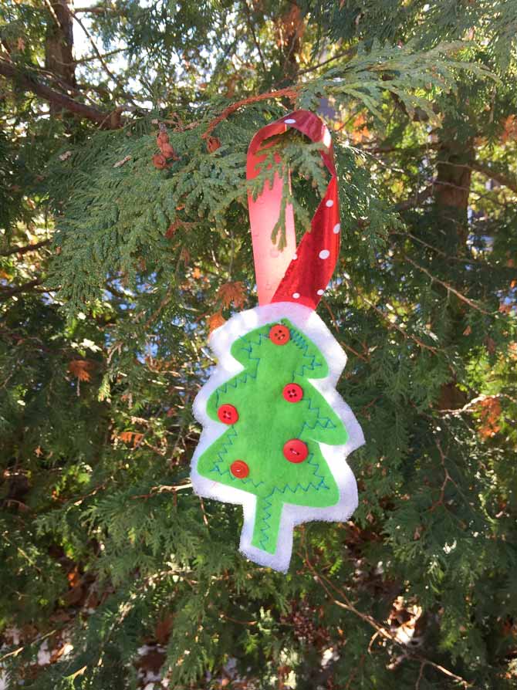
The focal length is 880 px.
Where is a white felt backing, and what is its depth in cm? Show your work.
Pixel: (329, 452)
Edges: (272, 304), (285, 570)
Span in pixels = √((285 − 272)² + (570 − 304)²) = 266 px
Real span ≈ 13.1 cm
Depth = focal length × real span ÷ span in pixels = 880 × 13.1 ÷ 266 = 43.3 cm
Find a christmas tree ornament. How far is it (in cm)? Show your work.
Pixel: (281, 379)
Edges: (272, 567), (296, 110)
Span in pixels = √((296 − 272)² + (567 − 110)²) = 458 px
Real span ≈ 22.5 cm
Depth = focal length × real span ÷ span in pixels = 880 × 22.5 ÷ 458 = 43.2 cm
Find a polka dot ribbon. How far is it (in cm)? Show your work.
Pixel: (314, 245)
Edges: (291, 113), (295, 302)
Span in pixels = √((295 − 291)² + (302 − 113)²) = 189 px
Real span ≈ 9.2 cm
Depth = focal length × real span ÷ span in pixels = 880 × 9.2 ÷ 189 = 42.8 cm
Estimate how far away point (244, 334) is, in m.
0.434
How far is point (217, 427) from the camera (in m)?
0.445
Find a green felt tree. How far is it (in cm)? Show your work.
Pixel: (274, 427)
Edges: (272, 553), (274, 326)
Span in pixels = √((274 − 272)² + (553 − 326)²) = 227 px
Real span ≈ 11.2 cm
Depth = focal length × real span ÷ span in pixels = 880 × 11.2 ÷ 227 = 43.4 cm
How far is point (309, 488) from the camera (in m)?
0.433
